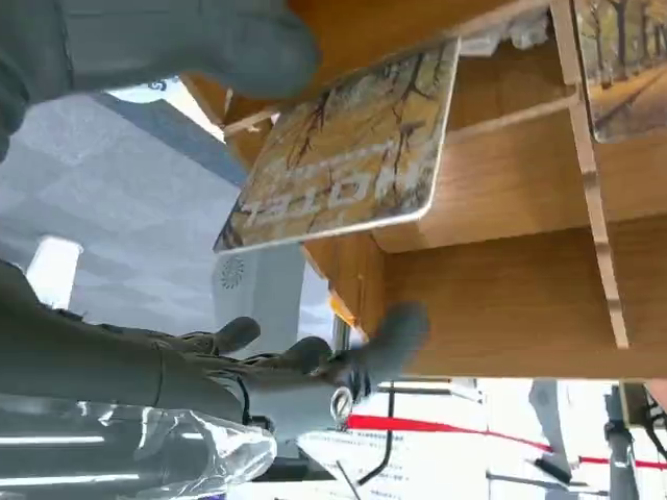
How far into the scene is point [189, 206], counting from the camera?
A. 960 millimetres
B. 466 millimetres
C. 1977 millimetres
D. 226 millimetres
C.
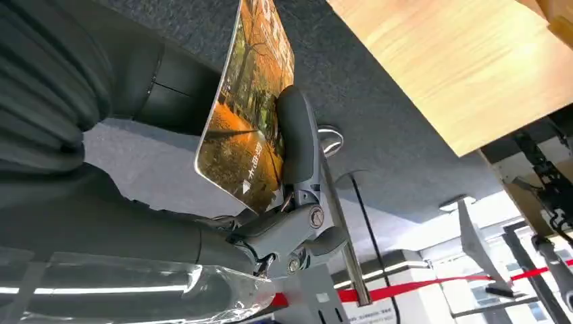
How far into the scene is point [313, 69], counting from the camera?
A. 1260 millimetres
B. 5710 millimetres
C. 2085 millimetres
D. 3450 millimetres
A.
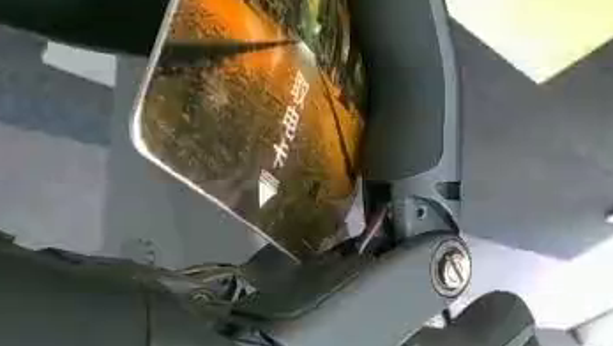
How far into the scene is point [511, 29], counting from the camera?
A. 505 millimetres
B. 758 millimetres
A.
